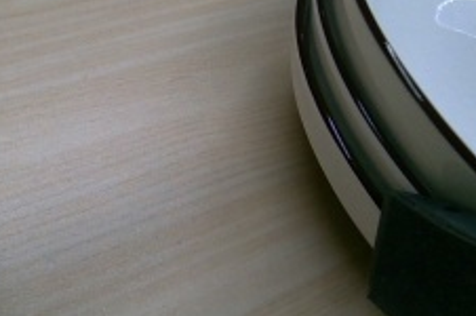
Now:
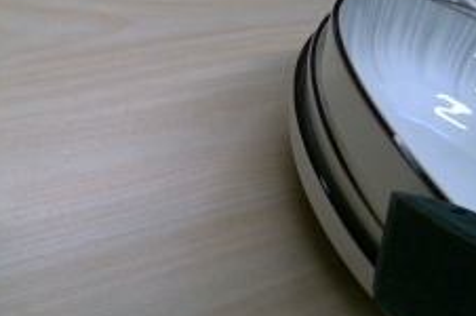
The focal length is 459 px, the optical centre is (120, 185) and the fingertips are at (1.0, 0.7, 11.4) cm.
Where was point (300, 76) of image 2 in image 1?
[303, 17]
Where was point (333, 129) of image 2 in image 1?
[355, 78]
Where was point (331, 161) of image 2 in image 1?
[354, 120]
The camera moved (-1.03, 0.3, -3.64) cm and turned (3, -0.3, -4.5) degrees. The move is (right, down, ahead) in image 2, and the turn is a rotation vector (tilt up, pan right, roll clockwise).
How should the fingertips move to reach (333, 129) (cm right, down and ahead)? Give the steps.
Same point in image 1: (355, 78)
Lens distortion: small
With the camera's turn undone = (355, 78) rotated by (-3, 0.3, 4.5) degrees = (362, 121)
Disparity in x = 362 − 333 = 29 px
Pixels from centre = 362 − 120 = 242 px
Depth = (focal length × move right − pixels from centre × move ahead) ÷ disparity = (459 × (-1.03) − 242 × (-3.64)) ÷ 29 = (-472.77 − (-880.88)) ÷ 29 = 408.11 ÷ 29 = 14.1 cm
Right of the camera = (x − centre x) × depth ÷ focal length = (333 − 120) × 14.1 ÷ 459 = 6.5 cm
Down from the camera = (y − centre y) × depth ÷ focal length = (129 − 185) × 14.1 ÷ 459 = -1.7 cm
Offset = (right, down, depth) − fingertips = (6.5, -1.7, 14.1) − (1.0, 0.7, 11.4) = (5.5, -2.4, 2.7) cm
Between the fingers? no
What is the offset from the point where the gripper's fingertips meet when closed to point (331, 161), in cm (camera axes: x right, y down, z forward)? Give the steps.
Same point in image 1: (354, 120)
Lens distortion: small
With the camera's turn undone = (354, 120) rotated by (-3, 0.3, 4.5) degrees = (359, 163)
Disparity in x = 359 − 331 = 28 px
Pixels from centre = 359 − 120 = 239 px
Depth = (focal length × move right − pixels from centre × move ahead) ÷ disparity = (459 × (-1.03) − 239 × (-3.64)) ÷ 28 = (-472.77 − (-869.96)) ÷ 28 = 397.19 ÷ 28 = 14.2 cm
Right of the camera = (x − centre x) × depth ÷ focal length = (331 − 120) × 14.2 ÷ 459 = 6.5 cm
Down from the camera = (y − centre y) × depth ÷ focal length = (161 − 185) × 14.2 ÷ 459 = -0.7 cm
Offset = (right, down, depth) − fingertips = (6.5, -0.7, 14.2) − (1.0, 0.7, 11.4) = (5.5, -1.4, 2.8) cm
Between the fingers? no
